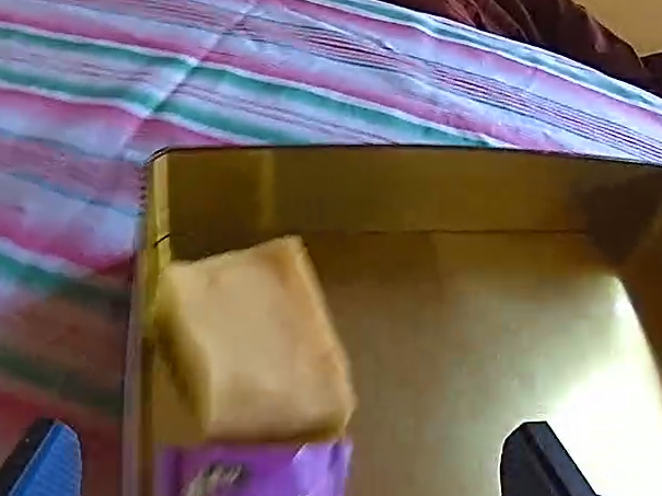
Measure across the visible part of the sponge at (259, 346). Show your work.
True span ≈ 6.1 cm
Endpoints: (173, 367), (335, 329)
Span in pixels = √((335 - 173)² + (367 - 329)²) = 166 px
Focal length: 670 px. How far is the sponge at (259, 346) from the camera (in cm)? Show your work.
Distance from the camera = focal length · true span / span in pixels = 670 · 6.1 / 166 = 24.6 cm
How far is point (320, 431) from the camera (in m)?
0.23
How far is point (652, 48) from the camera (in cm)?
89.1
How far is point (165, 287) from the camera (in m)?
0.24
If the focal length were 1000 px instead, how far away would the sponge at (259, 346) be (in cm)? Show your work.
Distance from the camera = focal length · true span / span in pixels = 1000 · 6.1 / 166 = 36.7 cm
